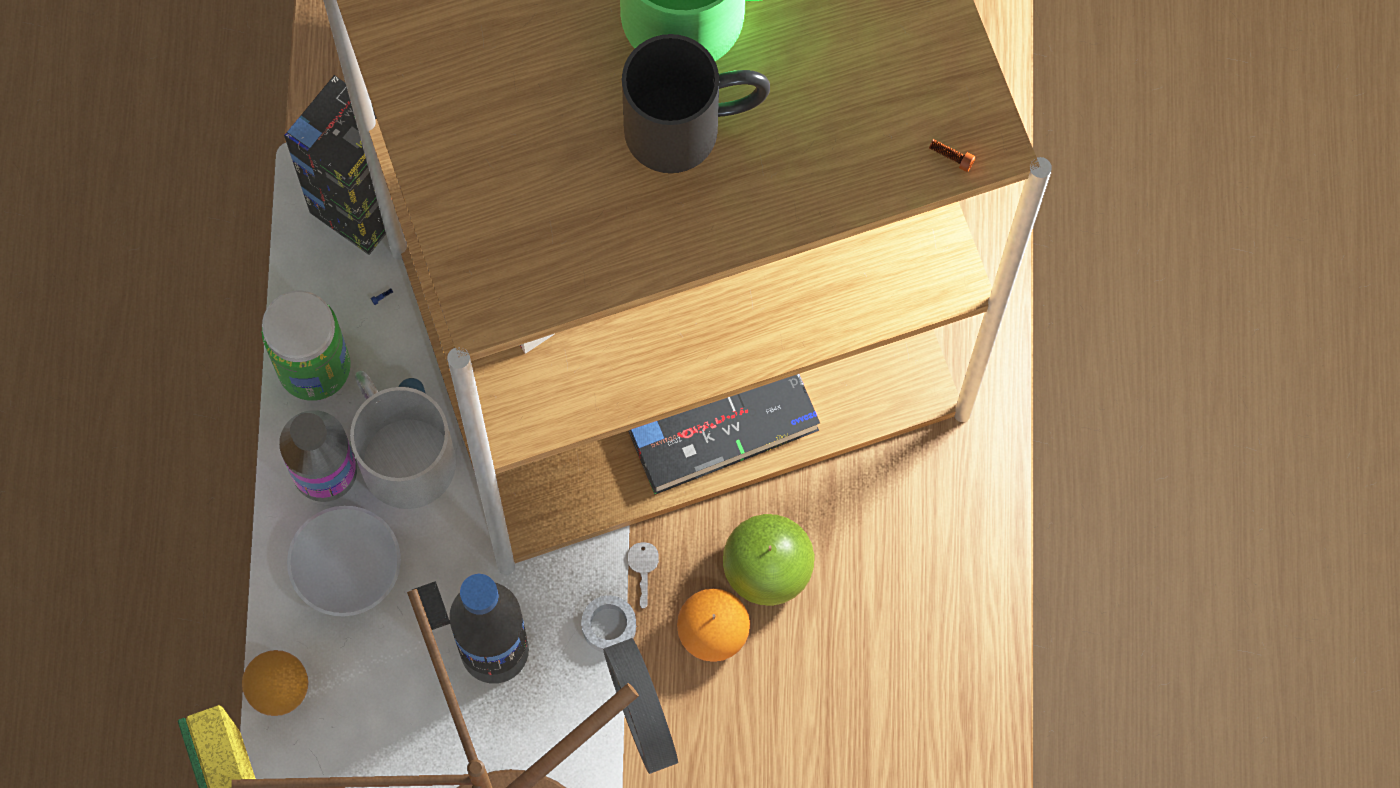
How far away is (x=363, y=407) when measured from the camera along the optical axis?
2715 mm

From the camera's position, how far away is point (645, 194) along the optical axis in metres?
2.20

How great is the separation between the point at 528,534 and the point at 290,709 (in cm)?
25.7

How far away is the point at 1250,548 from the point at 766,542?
112.8 centimetres

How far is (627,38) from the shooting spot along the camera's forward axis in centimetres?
223.7

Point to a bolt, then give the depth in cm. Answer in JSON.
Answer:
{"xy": [953, 155], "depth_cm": 220.4}

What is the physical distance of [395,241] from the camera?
280.6 cm

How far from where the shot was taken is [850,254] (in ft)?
8.26

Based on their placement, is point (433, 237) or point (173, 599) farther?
point (173, 599)

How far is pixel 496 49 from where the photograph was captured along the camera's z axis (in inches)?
87.95

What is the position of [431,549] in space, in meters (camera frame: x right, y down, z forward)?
(-0.237, 0.137, 2.779)

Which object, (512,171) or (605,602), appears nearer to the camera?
(512,171)

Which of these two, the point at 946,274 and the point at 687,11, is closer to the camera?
the point at 687,11

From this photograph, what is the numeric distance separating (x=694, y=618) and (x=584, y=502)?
6.02 inches

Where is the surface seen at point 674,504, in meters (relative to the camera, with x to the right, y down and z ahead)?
(-0.022, 0.097, 2.776)

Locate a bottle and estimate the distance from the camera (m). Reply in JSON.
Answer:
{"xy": [318, 455], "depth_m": 2.687}

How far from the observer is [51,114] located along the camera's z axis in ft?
12.51

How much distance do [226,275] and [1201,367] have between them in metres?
1.17

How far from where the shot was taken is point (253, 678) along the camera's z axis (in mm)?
2693
